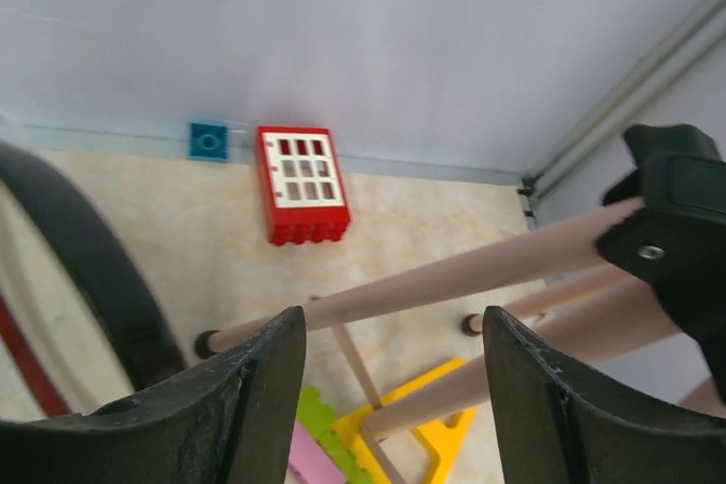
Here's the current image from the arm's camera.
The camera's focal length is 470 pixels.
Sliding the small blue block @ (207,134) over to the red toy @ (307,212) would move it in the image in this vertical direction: down.
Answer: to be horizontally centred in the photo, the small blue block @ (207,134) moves right.
